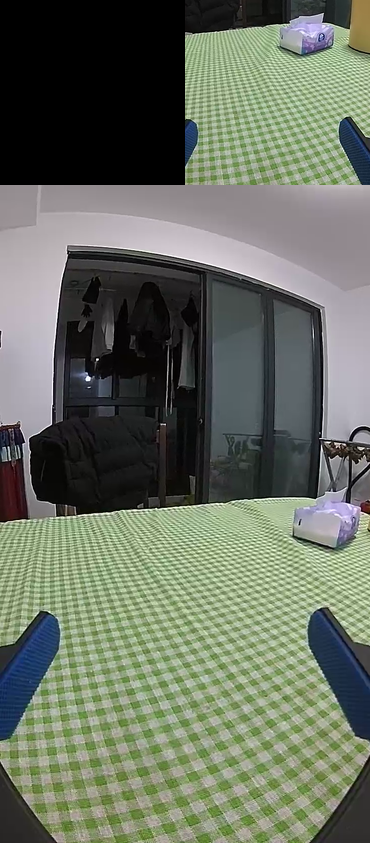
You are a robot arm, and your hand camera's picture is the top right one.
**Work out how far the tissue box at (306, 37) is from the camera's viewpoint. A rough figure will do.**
48 centimetres.

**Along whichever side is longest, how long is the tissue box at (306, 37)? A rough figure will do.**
16 centimetres.

